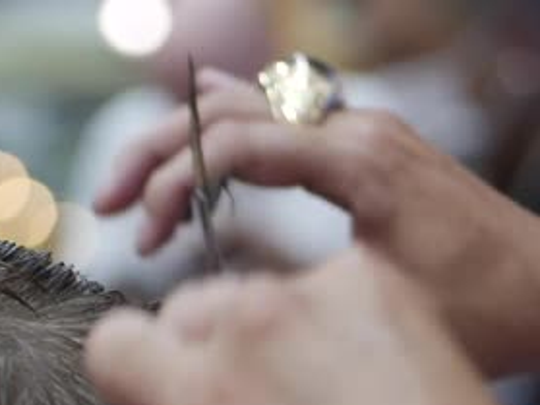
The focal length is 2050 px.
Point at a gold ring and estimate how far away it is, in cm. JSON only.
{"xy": [302, 90], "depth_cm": 62.8}
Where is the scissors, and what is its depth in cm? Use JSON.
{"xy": [204, 181], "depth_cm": 53.9}
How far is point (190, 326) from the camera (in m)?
0.457
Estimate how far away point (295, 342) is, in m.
0.450
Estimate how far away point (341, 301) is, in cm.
45.3
